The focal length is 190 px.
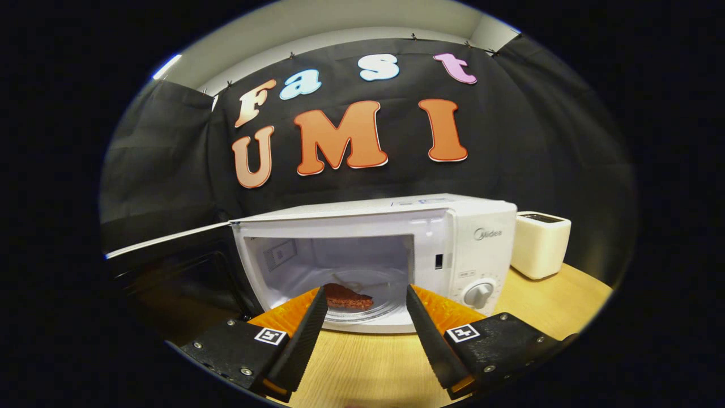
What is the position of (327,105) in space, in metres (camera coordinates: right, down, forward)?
(-0.153, -0.492, 0.633)

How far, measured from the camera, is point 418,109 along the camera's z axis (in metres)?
0.58

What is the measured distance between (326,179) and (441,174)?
1.416 ft

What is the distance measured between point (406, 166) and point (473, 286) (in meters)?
0.54

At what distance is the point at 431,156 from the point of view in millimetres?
602

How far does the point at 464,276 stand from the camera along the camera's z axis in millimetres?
160

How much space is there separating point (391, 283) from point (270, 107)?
3.188 ft

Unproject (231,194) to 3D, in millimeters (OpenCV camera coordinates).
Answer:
(-711, -84, 775)

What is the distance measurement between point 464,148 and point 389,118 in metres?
0.31

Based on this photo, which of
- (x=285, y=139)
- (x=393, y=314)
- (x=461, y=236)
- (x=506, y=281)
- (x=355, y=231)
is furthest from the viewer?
(x=285, y=139)

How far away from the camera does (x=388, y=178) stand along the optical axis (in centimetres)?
63.8

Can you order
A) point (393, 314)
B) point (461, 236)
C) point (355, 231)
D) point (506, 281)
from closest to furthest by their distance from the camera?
point (461, 236) < point (355, 231) < point (393, 314) < point (506, 281)

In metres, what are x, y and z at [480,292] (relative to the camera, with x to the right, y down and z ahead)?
(0.131, 0.108, 0.152)

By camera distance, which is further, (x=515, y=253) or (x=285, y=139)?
(x=285, y=139)

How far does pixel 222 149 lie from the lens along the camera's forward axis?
728mm

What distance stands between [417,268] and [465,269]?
2.42 inches

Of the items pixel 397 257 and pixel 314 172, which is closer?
pixel 397 257

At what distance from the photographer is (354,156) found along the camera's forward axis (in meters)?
0.64

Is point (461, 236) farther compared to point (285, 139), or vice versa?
point (285, 139)

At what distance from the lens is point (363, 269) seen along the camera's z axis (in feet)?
1.52

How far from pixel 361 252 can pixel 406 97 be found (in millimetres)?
670

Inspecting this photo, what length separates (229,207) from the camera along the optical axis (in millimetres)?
791

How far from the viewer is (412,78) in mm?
564
